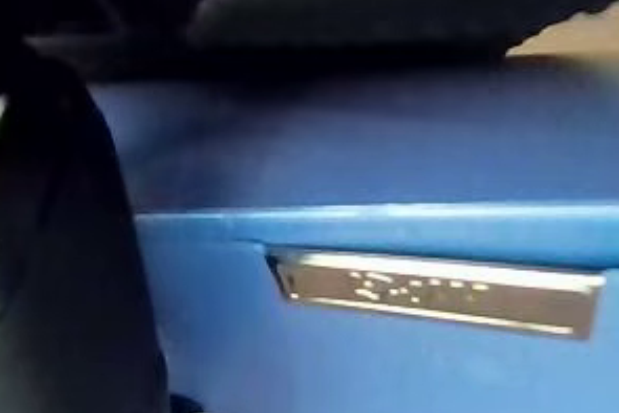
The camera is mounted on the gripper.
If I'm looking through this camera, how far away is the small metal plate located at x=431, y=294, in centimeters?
6.4 cm
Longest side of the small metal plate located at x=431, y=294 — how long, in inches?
1.3 in
